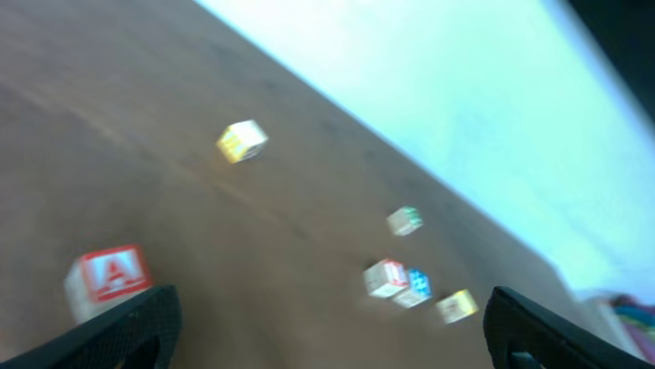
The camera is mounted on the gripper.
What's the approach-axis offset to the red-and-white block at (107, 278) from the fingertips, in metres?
Approximately 0.072 metres.
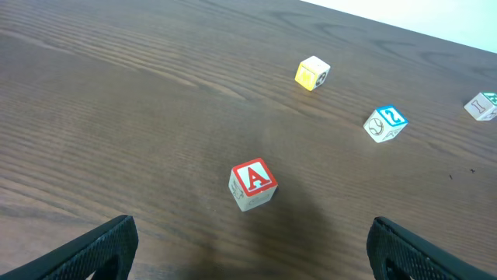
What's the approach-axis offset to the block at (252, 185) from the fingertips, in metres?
Approximately 0.097 metres.
